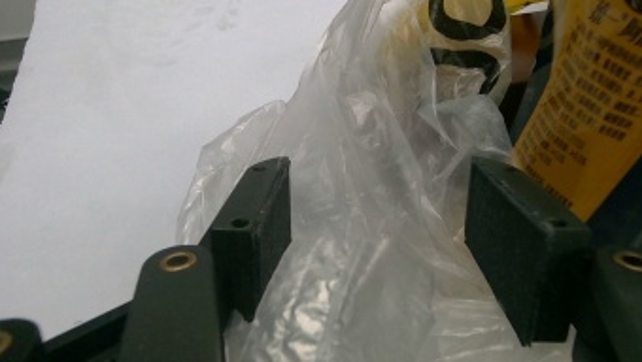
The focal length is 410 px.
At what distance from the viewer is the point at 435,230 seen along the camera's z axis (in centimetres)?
14.0

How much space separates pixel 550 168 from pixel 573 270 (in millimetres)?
24

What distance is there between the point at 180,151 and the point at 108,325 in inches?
5.39

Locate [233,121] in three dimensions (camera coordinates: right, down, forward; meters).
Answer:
(-0.045, -0.031, 0.211)

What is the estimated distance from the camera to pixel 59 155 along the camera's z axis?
19.2 cm

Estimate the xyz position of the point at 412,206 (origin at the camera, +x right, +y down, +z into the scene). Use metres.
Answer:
(0.034, 0.009, 0.150)

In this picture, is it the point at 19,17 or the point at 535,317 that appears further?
the point at 19,17

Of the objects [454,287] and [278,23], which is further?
[278,23]

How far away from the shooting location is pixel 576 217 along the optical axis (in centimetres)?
6.8

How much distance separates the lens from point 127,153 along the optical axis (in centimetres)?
19.3

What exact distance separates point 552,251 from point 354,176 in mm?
106

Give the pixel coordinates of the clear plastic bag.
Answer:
(382,185)

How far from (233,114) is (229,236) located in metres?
0.150

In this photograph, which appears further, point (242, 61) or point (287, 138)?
point (242, 61)

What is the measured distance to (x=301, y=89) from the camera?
0.217m

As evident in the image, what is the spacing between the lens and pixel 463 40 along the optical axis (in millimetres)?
151

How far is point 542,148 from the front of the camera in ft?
0.297

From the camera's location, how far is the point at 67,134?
0.202 meters
